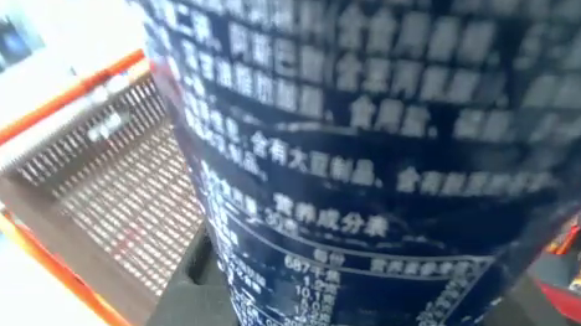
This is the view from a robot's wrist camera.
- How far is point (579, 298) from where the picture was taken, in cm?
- 69.8 cm
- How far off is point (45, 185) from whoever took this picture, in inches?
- 22.6 in
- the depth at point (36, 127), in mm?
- 558 mm
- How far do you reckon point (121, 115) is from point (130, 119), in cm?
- 1.5 cm
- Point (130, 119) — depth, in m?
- 0.622 m
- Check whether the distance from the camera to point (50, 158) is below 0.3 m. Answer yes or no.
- no
